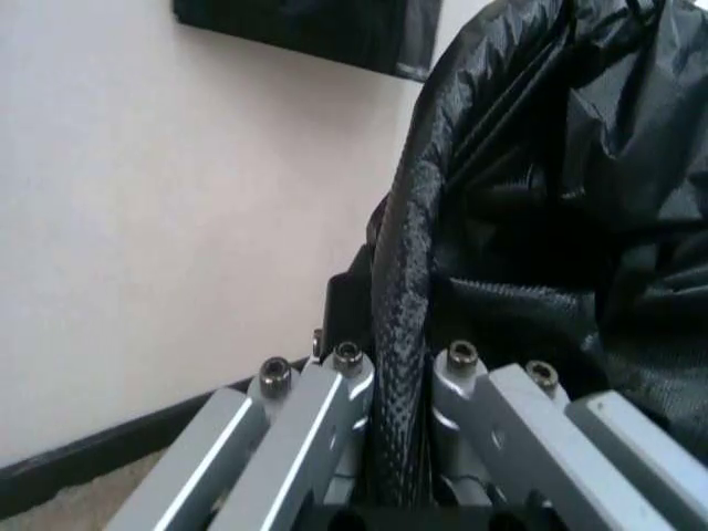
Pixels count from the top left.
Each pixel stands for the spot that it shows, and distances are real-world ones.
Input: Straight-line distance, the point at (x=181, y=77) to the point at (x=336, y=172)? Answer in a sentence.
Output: The distance is about 215 mm.
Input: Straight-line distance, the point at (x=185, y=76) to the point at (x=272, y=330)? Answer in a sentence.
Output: The distance is about 291 mm.
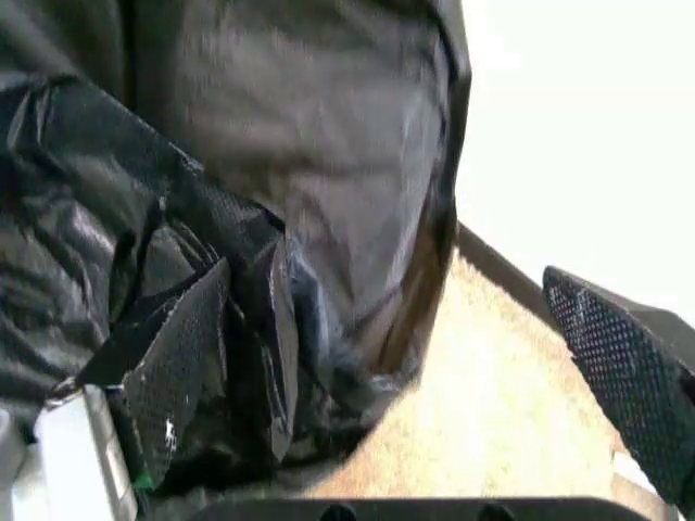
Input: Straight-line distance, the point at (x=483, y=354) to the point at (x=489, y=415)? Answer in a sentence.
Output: The distance is about 73 mm.
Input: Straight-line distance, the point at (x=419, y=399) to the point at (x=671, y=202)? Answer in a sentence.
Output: The distance is about 365 mm.
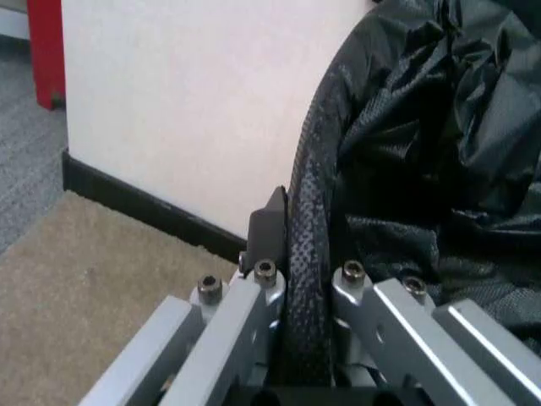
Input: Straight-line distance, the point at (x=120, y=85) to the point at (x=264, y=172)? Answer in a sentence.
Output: The distance is about 252 mm.
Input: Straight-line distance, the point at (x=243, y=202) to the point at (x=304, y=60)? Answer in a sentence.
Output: The distance is about 216 mm.
